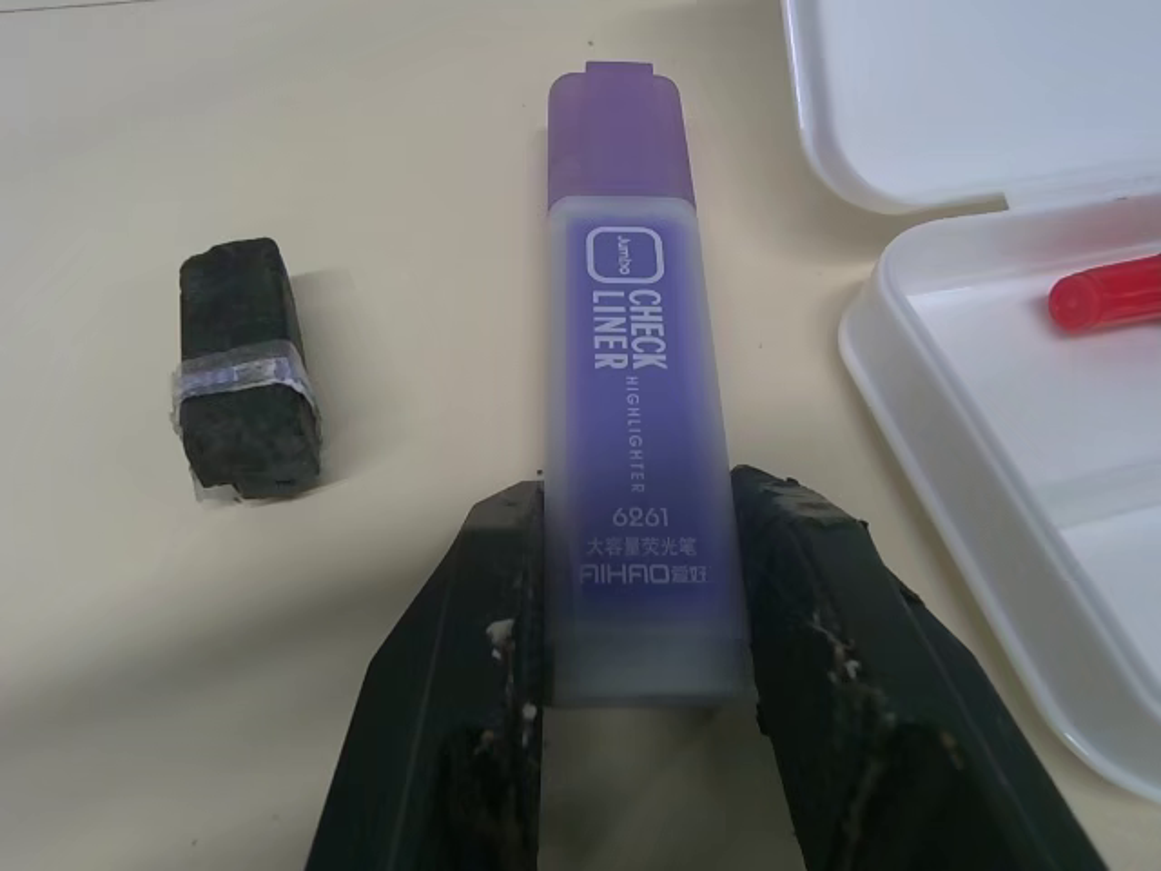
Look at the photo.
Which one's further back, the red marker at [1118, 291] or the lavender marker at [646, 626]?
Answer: red marker
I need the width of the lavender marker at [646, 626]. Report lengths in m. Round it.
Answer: 0.02
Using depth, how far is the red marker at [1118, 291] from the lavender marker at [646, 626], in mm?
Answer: 102
